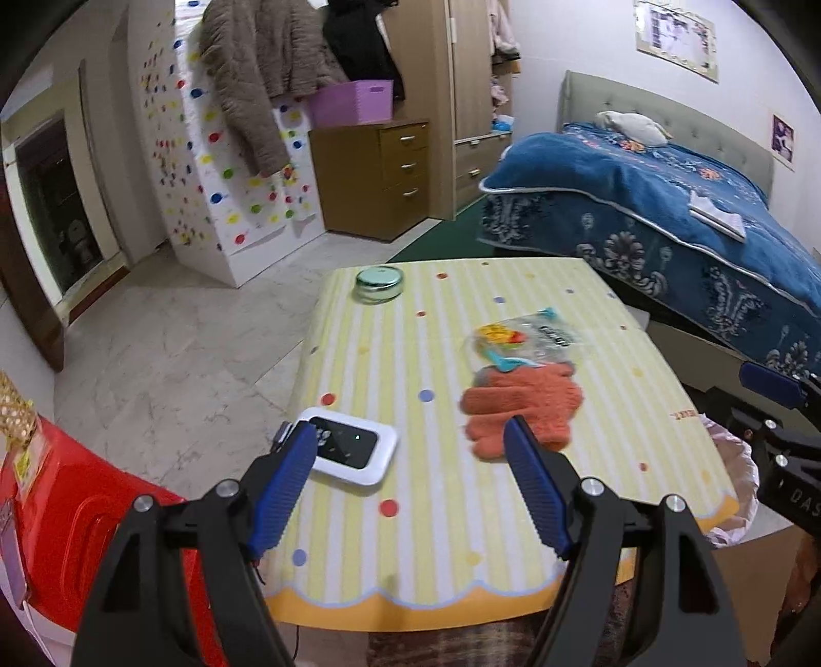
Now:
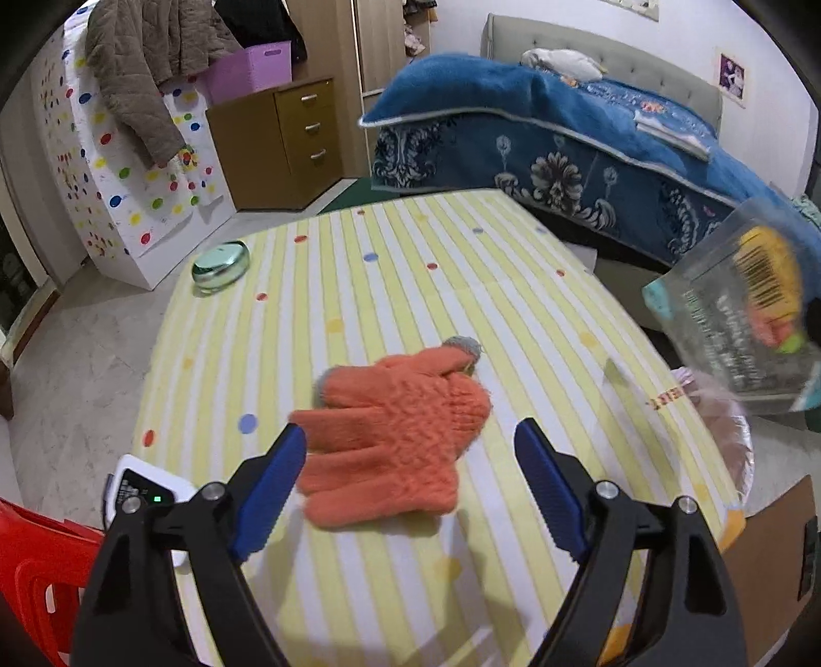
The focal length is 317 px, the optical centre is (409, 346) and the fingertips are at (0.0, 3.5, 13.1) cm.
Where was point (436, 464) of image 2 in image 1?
[562, 417]
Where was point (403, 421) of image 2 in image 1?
[544, 395]
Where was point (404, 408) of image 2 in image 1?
[545, 388]
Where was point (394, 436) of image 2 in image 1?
[539, 403]
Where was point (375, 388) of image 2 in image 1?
[528, 376]
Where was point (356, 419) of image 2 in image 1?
[517, 392]
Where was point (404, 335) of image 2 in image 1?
[529, 353]
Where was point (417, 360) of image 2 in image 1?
[547, 367]
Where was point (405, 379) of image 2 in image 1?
[545, 374]
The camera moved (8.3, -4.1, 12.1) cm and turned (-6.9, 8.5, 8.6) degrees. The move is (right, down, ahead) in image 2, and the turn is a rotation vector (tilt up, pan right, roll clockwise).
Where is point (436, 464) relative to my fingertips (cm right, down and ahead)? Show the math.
Match in image 1: (562, 417)
Lens distortion: noticeable, but triangulation still works here
Without the rotation = (562, 417) rotated by (6.9, -8.5, -8.6) degrees = (511, 356)
Parallax in y = 356 − 464 = -108 px
Pixels from centre = 356 − 346 = 10 px
Depth = (focal length × move down − pixels from centre × move ahead) / parallax = (317 × (-4.1) − 10 × 12.1) / (-108) = (-1299.7 − 121) / (-108) = -1420.7 / (-108) = 13.2 cm
Right of the camera ≈ 1.2 cm
Down from the camera ≈ 5.1 cm
Offset = (right, down, depth) − fingertips = (1.2, 5.1, 13.2) − (0.0, 3.5, 13.1) = (1.2, 1.6, 0.1) cm
Between the fingers? maybe
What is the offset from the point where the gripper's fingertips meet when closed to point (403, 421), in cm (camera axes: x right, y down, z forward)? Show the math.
Match in image 1: (544, 395)
Lens distortion: too large to triangulate
Depth by eye ≈ 15.0 cm
Right of the camera = (x − centre x) × depth / focal length = (403 − 409) × 15.0 / 317 = -0.3 cm
Down from the camera = (y − centre y) × depth / focal length = (421 − 346) × 15.0 / 317 = 3.5 cm
Offset = (right, down, depth) − fingertips = (-0.3, 3.5, 15.0) − (0.0, 3.5, 13.1) = (-0.3, 0.0, 1.9) cm
Between the fingers? no
